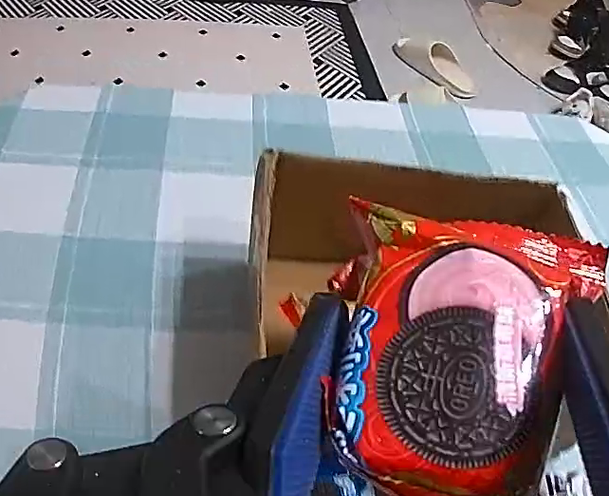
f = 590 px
- pixel <230, 232> depth (from camera) (centimeters): 45.1
- pixel <599, 423>–pixel <67, 201> distance (centimeters): 43.6
- pixel <417, 126> behind pixel <599, 423> (depth) (centimeters): 49.0
- distance pixel <214, 156> to pixel <293, 56> (centimeters): 103.3
- deeper of pixel <426, 6> and pixel <293, 56>: pixel <426, 6>
- distance camera to pixel <214, 156> (centimeters): 50.4
- pixel <67, 201> distance from viewpoint (centimeters): 44.4
